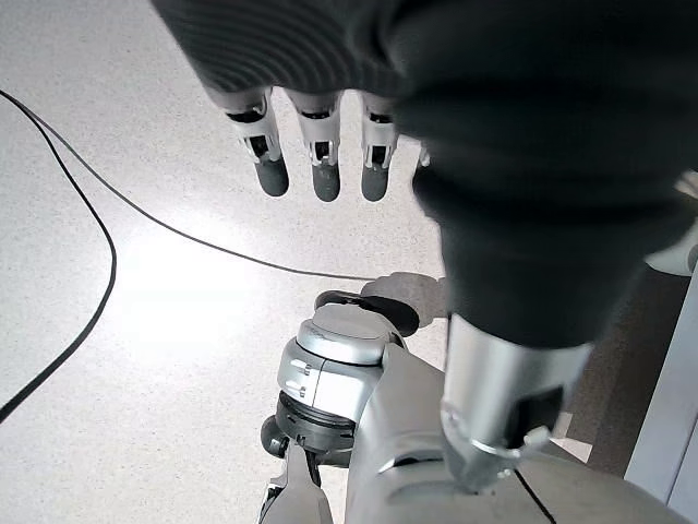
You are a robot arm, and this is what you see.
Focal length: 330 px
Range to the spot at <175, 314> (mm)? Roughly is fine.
Roughly 612 mm.

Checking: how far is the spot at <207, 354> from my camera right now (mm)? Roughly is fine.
That's 617 mm.

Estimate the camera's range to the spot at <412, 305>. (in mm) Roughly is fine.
Its depth is about 617 mm.

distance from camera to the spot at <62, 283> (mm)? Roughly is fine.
605 mm from the camera.

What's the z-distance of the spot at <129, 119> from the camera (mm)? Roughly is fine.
589 mm or so.

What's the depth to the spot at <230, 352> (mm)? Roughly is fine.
Depth: 616 mm.

